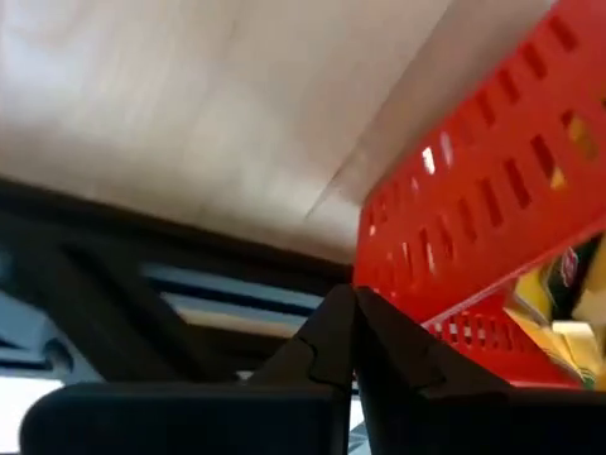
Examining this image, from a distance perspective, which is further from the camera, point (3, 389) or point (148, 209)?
point (3, 389)

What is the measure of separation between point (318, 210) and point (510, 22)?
8.4 cm

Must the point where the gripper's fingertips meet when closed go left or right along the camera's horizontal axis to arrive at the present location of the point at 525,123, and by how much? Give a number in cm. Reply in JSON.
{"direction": "right", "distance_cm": 4.1}

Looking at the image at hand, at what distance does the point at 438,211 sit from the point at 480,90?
38 mm

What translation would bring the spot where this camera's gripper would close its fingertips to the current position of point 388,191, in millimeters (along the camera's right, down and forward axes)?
(17, -33, 32)

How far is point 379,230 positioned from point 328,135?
0.116 ft

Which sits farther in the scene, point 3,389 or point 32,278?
point 3,389

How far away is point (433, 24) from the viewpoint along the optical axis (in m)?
0.11

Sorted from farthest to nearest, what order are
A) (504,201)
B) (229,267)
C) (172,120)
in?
(229,267)
(172,120)
(504,201)

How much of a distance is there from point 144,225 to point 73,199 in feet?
0.07

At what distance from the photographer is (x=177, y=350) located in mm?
107

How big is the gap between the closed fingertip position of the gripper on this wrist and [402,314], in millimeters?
26

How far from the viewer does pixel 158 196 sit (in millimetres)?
133

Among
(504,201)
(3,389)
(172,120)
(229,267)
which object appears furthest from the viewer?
(3,389)

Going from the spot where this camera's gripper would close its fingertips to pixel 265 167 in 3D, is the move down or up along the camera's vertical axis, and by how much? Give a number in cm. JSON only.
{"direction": "up", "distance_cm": 4.0}

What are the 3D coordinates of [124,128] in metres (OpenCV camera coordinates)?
(-0.050, -0.028, 0.115)

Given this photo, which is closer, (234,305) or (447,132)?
(447,132)

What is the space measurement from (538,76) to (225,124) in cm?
8.4

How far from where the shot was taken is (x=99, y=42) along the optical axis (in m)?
0.10

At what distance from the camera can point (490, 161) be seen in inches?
4.05

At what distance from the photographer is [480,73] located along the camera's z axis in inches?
4.99

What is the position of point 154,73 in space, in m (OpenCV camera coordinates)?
(-0.038, -0.040, 0.106)

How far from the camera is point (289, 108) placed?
12.1cm

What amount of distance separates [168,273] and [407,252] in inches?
2.92

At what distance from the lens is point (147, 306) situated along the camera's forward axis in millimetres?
112

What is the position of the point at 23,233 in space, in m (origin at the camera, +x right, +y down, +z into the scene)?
(-0.074, 0.002, 0.110)

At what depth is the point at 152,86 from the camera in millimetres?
108
